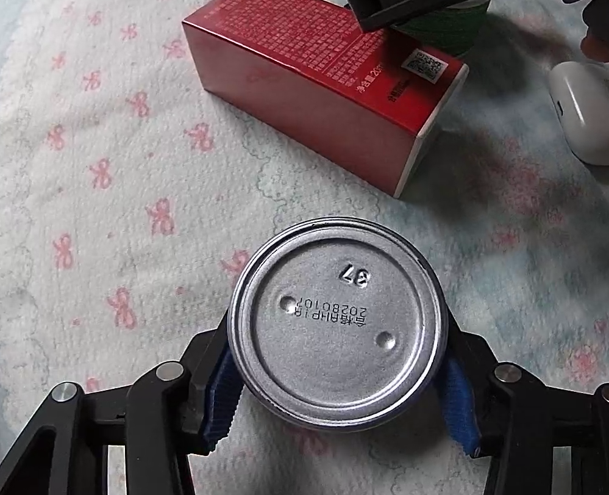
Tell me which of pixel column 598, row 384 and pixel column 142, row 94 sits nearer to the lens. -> pixel column 598, row 384
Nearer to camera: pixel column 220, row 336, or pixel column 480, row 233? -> pixel column 220, row 336
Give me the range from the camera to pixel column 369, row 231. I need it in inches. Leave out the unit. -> 3.6
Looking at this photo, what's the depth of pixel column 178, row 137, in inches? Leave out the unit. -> 5.8
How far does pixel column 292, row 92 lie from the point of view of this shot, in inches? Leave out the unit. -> 4.7
